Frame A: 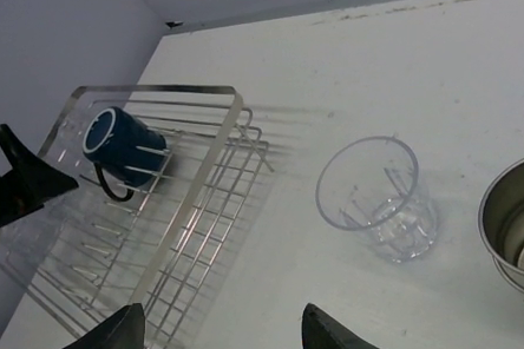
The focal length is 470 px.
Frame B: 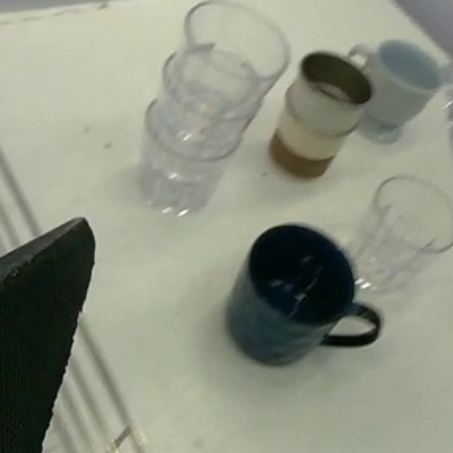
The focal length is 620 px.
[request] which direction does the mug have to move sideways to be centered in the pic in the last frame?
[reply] Left.
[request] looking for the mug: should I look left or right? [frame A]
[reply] Left.
